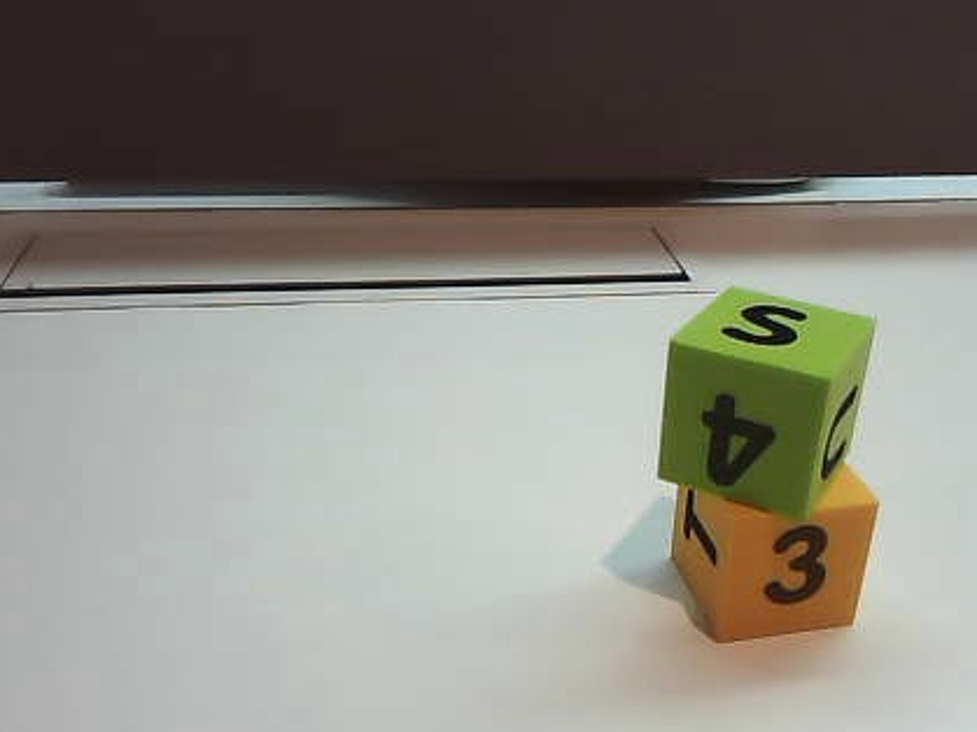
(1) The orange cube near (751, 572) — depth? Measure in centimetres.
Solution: 34.0 cm
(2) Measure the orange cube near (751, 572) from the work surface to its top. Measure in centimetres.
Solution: 5.1 cm
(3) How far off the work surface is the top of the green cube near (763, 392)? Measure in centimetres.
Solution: 10.0 cm
